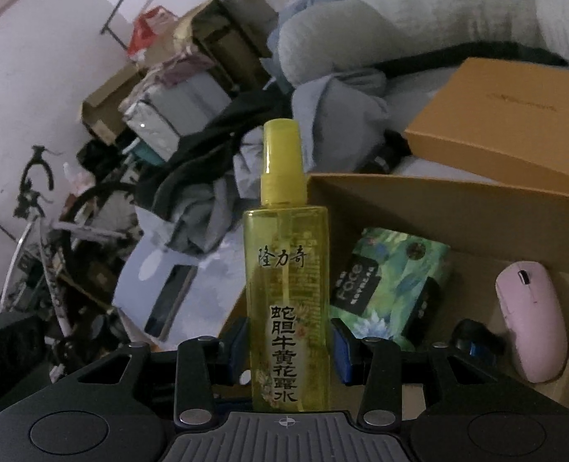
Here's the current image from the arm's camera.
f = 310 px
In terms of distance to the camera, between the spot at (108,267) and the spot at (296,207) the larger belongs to the spot at (108,267).
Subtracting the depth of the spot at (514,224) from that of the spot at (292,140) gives -8.0cm.
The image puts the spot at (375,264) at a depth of 28.3cm.
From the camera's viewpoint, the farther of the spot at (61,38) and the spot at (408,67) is the spot at (61,38).
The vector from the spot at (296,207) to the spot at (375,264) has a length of 18.4cm.
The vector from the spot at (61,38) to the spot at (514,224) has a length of 239.0cm.
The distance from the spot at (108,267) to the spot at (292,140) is 162.5cm.
